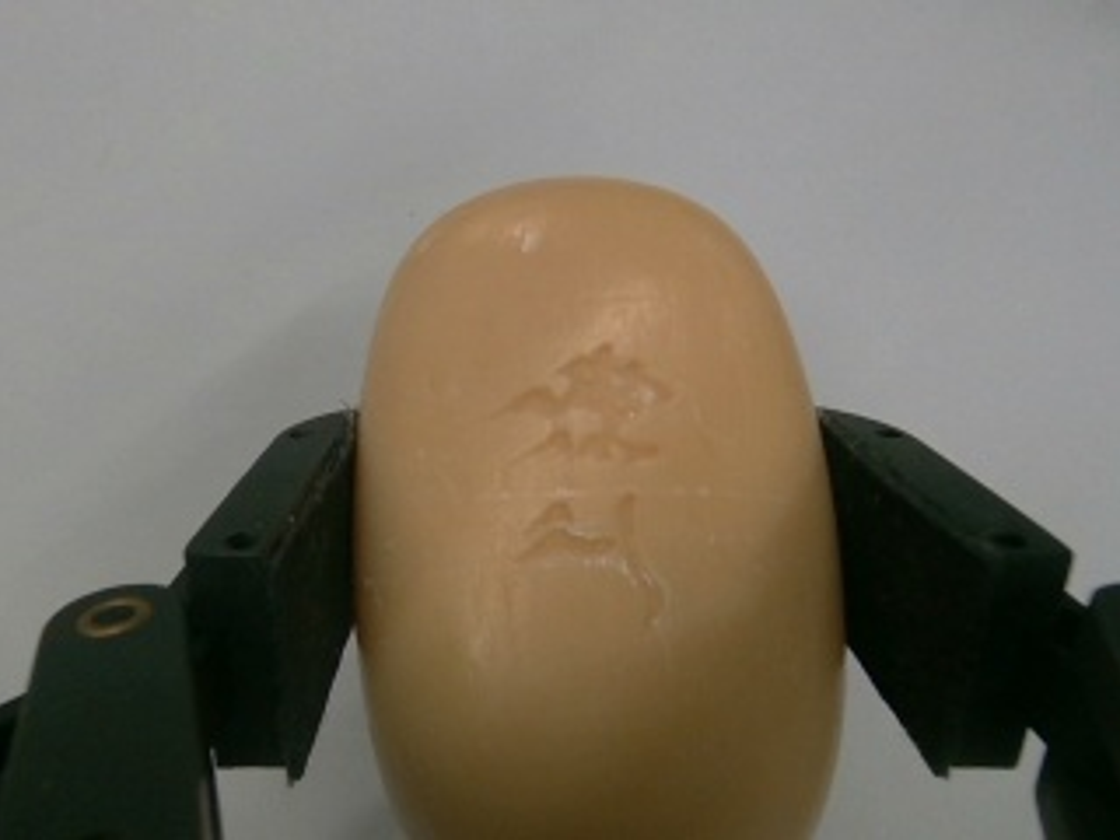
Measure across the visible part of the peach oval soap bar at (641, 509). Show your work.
Real size ≈ 5.1 cm
Endpoints: (358, 509), (831, 509)
Apparent size = 831 - 358 = 473 px
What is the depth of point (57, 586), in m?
0.147
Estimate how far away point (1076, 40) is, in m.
0.206
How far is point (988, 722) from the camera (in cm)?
6.9
